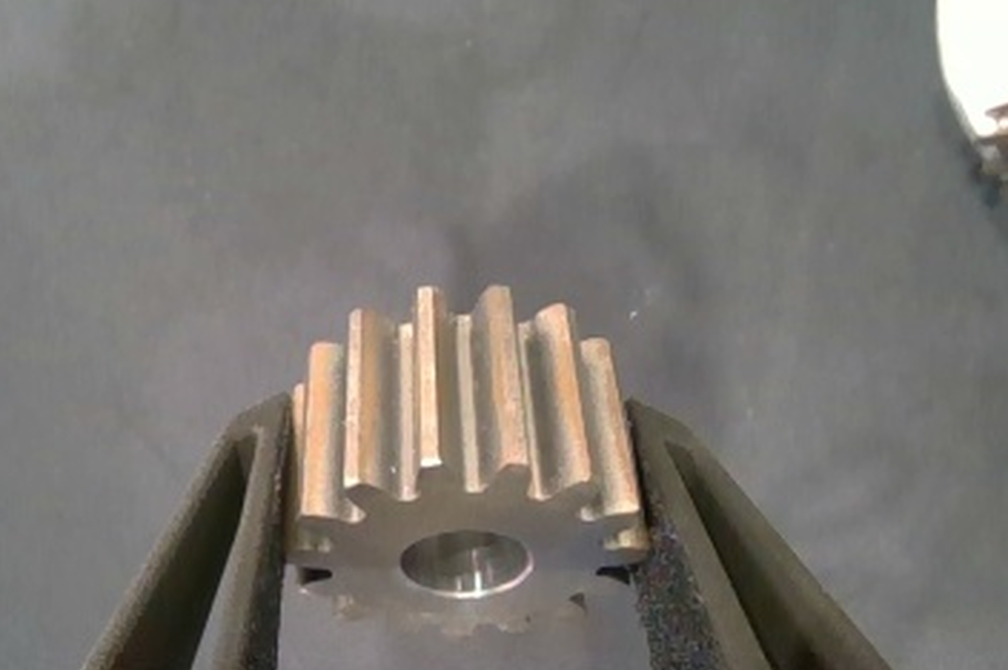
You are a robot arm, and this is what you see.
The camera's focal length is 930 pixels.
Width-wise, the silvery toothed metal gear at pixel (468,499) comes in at 39 millimeters.
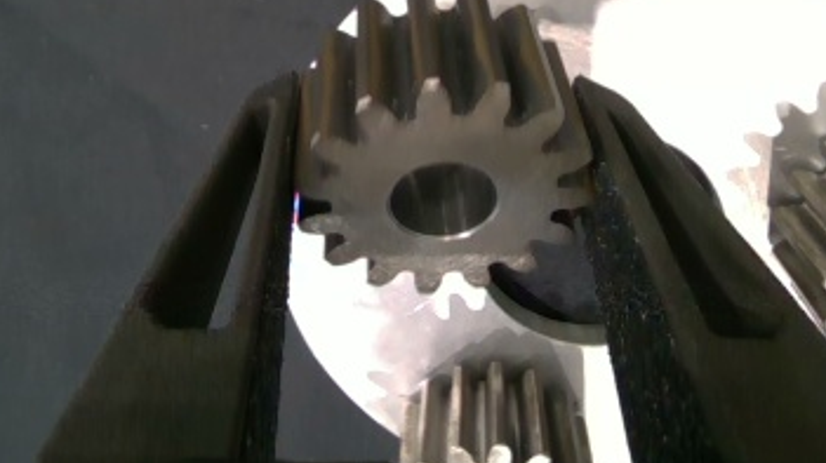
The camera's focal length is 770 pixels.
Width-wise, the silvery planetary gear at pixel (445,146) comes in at 40 millimeters.
